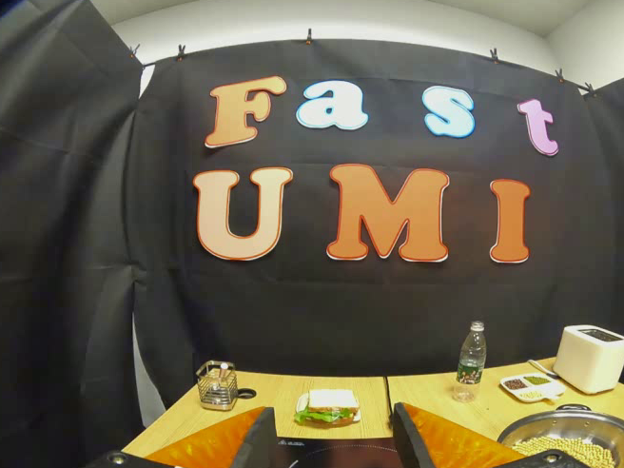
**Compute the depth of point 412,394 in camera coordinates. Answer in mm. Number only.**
650

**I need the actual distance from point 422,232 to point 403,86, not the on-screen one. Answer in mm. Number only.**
589

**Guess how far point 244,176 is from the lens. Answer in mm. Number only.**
939

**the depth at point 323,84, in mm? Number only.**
937

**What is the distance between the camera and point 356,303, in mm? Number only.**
901

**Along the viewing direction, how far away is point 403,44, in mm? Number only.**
933

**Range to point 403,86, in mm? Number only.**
917

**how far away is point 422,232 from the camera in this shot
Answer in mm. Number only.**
897

